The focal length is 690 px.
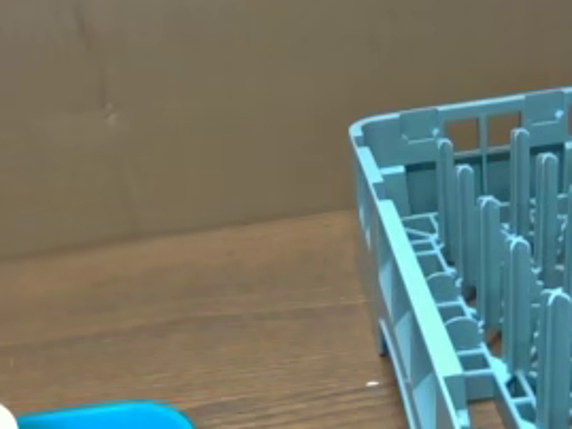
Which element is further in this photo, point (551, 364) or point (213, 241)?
point (213, 241)

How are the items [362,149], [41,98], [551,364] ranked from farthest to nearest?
[41,98] → [362,149] → [551,364]

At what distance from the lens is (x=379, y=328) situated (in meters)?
0.437

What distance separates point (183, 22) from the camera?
22.28 inches

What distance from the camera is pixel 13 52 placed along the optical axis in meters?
0.570

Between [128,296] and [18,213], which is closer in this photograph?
[128,296]

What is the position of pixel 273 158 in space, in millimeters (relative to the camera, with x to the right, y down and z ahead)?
(-11, -49, 616)

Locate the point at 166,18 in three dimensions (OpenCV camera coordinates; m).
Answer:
(-0.096, -0.159, 0.564)

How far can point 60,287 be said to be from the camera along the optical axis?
579 millimetres

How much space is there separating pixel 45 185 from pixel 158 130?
117mm

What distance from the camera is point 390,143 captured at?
52.8cm

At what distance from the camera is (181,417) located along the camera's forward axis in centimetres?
36.9

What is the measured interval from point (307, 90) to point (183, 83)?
10.4 cm

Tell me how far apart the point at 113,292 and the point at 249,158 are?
6.55 inches

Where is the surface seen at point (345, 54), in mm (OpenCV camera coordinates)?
(50, -133, 581)

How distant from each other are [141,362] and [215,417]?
86mm

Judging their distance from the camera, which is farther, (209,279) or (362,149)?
(209,279)

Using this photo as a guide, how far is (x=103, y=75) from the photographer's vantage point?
1.905 ft

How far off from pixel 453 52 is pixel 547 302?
339 millimetres

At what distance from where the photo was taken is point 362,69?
58.6 centimetres

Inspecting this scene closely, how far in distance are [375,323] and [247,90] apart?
0.244m

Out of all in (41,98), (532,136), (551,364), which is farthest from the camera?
(41,98)

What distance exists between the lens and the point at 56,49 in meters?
0.571
